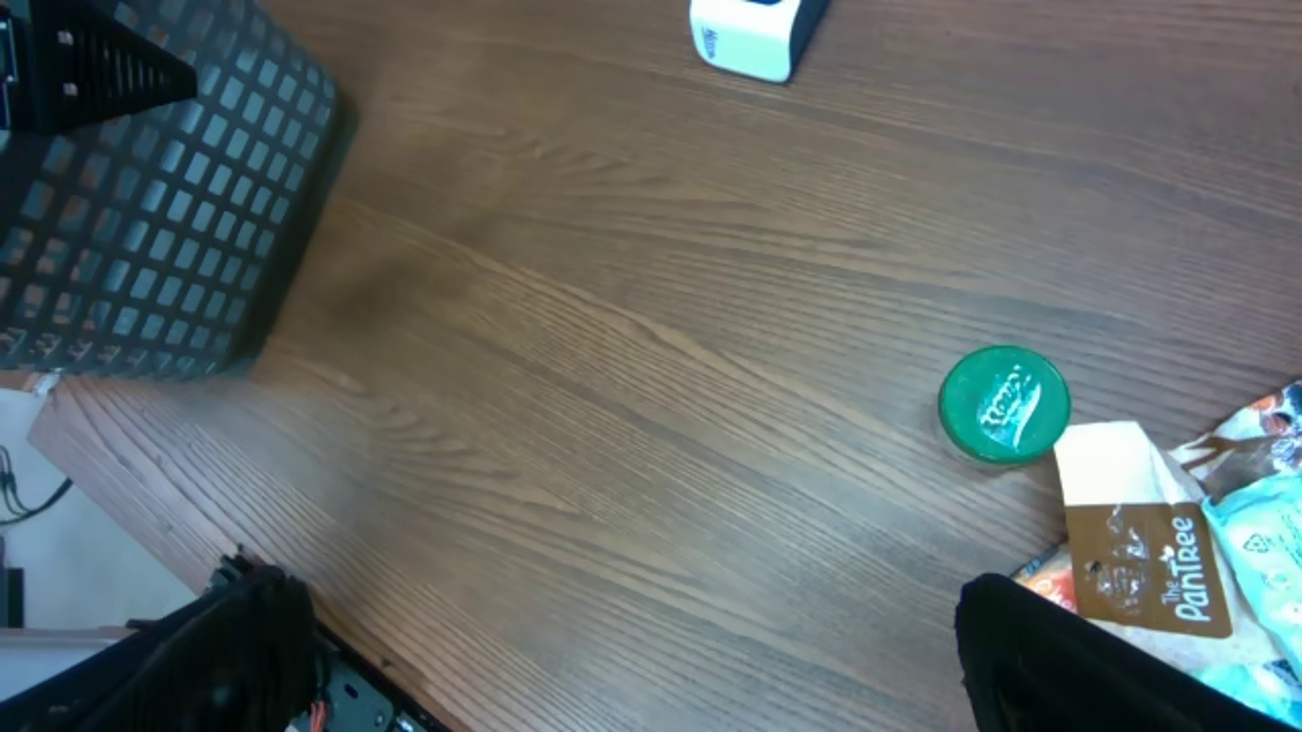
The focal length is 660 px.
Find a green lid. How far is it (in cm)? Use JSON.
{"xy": [1005, 397], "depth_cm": 36.2}
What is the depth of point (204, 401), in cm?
70.9
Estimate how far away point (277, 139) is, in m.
0.624
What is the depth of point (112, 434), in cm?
75.2
